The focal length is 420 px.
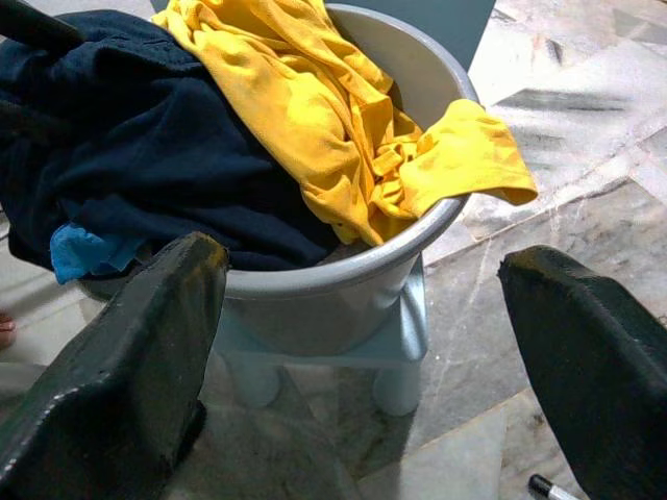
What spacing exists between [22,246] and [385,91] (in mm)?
352

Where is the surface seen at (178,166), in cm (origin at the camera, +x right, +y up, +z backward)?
(-9.6, 5.1, -26.6)

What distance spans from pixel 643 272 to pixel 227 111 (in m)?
0.959

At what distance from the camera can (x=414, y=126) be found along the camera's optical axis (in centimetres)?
43.4

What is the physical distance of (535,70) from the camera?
1210 millimetres

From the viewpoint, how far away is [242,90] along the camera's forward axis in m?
0.297

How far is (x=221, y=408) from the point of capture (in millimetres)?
779

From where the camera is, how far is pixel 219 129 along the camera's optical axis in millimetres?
284

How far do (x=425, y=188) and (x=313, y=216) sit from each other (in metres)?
0.088

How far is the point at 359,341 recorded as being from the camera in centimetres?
54.4

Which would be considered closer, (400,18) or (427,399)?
(400,18)

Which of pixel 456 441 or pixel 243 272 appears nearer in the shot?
pixel 243 272

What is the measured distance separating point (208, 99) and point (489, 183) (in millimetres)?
198

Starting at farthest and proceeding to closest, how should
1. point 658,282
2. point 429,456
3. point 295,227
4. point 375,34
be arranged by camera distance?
point 658,282, point 429,456, point 375,34, point 295,227

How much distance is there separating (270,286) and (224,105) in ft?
0.424

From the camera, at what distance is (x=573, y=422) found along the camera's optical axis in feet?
0.242

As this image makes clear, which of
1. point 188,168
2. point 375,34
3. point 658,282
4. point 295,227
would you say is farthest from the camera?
point 658,282

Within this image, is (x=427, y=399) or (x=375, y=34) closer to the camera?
(x=375, y=34)

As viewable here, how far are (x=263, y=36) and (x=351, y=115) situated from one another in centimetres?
10.0

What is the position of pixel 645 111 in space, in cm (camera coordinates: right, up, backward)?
(83.6, 36.2, -111.6)

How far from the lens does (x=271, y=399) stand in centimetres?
77.2

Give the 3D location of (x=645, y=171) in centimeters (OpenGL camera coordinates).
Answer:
(76.5, 18.7, -102.1)

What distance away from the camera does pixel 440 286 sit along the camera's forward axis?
88.5cm
